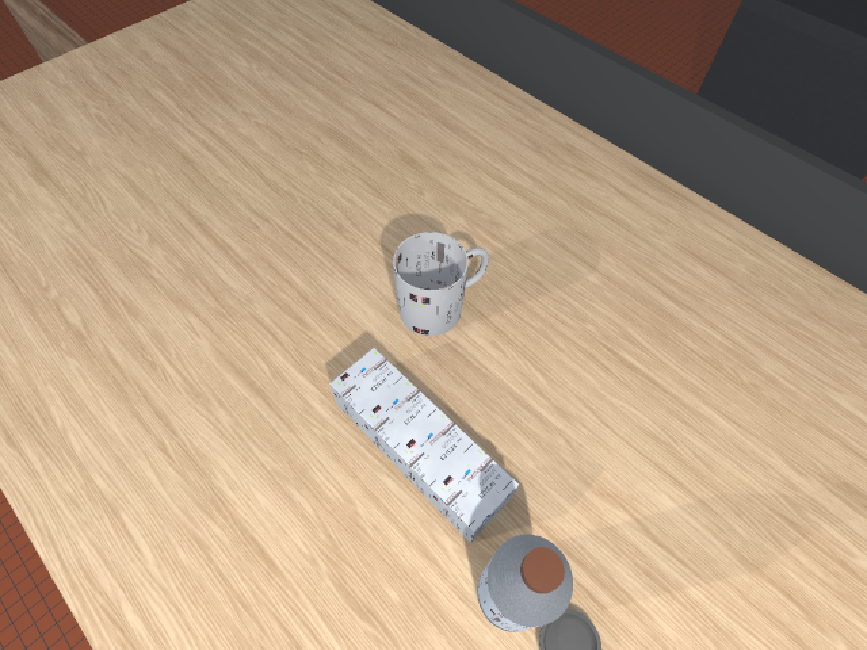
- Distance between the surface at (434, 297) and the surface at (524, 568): 31.5 centimeters
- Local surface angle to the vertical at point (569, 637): 90°
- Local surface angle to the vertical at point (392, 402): 90°
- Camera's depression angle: 59°
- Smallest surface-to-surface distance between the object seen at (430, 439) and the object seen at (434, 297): 6.8 centimeters
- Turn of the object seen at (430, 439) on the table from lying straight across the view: 45°
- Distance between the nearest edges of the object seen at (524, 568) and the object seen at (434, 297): 27.2 centimeters
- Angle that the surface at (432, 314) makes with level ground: 89°
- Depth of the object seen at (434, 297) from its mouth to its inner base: 10.0 centimeters
